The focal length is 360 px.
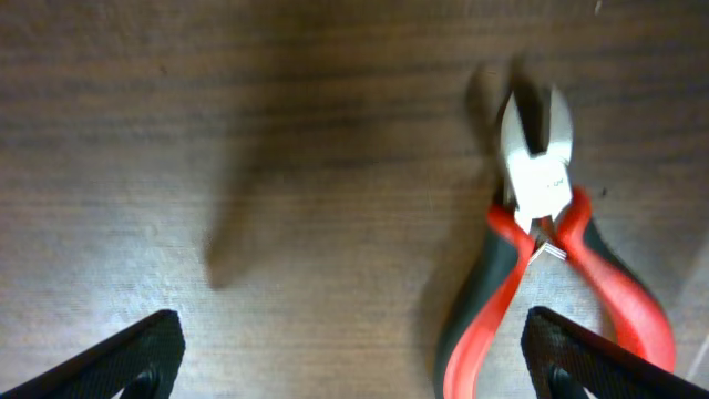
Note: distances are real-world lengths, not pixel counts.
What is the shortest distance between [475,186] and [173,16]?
8.2 centimetres

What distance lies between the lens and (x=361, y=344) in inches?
4.53

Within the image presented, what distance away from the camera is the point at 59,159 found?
91 millimetres

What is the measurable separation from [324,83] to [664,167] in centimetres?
8.9

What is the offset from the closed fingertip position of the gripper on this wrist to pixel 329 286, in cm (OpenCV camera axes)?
(-0.7, -0.8, 1.1)

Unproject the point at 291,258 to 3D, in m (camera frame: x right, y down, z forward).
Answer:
(-0.018, 0.017, 0.102)

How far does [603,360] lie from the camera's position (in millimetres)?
66

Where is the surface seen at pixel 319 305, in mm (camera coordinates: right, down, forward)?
(-11, 32, 109)

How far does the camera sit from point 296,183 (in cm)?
9.3

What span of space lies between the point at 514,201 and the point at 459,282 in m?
0.03

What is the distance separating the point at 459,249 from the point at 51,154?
4.33 inches

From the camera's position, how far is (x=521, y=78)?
0.08 meters

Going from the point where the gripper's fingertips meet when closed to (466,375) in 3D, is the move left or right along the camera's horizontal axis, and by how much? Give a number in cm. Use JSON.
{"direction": "right", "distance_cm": 3.3}

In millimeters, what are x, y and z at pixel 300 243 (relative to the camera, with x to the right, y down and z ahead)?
(-15, 12, 100)

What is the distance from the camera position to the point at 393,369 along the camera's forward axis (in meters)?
0.12

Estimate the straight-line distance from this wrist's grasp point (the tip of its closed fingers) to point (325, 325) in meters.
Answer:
0.02

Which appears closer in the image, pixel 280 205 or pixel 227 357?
pixel 280 205

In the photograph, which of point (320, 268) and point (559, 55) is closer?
point (559, 55)

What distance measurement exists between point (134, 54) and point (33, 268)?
72 millimetres

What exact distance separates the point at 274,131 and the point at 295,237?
0.03 metres

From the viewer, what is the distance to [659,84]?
84mm

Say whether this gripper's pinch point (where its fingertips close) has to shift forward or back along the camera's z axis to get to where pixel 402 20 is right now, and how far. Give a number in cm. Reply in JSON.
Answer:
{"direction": "back", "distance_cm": 1.7}

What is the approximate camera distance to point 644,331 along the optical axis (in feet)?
0.32

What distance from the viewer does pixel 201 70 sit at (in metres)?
0.08

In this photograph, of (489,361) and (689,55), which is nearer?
(689,55)
